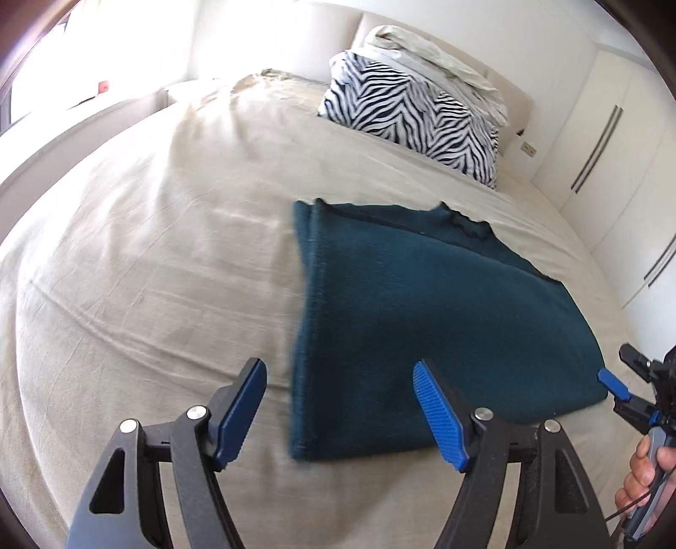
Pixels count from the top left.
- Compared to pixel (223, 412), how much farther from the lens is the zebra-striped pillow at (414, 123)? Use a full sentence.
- In this image, the zebra-striped pillow at (414, 123) is behind pixel (223, 412) by roughly 55.6cm.
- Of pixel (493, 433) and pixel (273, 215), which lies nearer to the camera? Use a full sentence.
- When pixel (493, 433) and pixel (273, 215) are compared by distance to the camera, the closer is pixel (493, 433).
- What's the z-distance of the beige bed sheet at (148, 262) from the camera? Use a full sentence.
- The depth at the beige bed sheet at (148, 262) is 17.5cm.
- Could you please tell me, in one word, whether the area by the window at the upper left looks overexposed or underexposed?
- Overexposed
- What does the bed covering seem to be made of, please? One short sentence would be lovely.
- It seems to be made of a soft woven fabric.
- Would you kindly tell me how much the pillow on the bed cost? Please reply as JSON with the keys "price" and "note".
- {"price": null, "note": "The price cannot be determined from the photo."}
